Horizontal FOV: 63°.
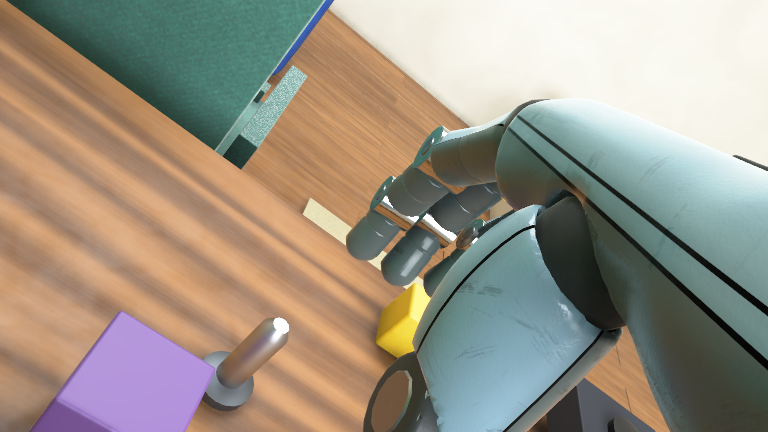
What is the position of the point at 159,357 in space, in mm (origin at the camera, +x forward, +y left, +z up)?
(321, 116, -73)

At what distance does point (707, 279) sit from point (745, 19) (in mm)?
3328

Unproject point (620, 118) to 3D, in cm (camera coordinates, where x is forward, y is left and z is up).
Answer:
(12.1, -4.6, 1.9)

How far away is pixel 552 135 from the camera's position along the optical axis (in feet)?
0.412

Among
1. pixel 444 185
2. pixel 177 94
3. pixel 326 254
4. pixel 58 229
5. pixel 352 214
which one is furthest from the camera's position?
pixel 352 214

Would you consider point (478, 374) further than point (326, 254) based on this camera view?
No

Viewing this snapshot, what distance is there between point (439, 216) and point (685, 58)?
3.168 metres

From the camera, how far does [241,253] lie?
55.2cm

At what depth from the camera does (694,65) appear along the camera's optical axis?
2981 millimetres

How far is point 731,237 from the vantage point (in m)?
0.071

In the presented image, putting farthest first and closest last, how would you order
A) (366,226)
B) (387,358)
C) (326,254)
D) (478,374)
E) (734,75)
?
(734,75) > (326,254) > (387,358) > (366,226) > (478,374)

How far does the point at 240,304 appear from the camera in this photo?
514 millimetres

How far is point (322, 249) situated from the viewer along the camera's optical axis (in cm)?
62.9

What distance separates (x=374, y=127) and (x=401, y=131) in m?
0.186

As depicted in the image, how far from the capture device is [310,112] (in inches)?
91.63

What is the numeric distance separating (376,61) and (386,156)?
0.768m

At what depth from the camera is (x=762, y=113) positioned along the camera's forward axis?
10.034 feet

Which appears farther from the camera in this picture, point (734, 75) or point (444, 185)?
point (734, 75)

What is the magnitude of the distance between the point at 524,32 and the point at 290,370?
9.223 feet

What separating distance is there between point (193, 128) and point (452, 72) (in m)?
2.594

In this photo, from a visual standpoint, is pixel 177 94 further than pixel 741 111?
No

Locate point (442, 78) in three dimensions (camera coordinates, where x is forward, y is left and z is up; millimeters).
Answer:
(3201, -301, 709)

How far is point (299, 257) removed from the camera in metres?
0.598
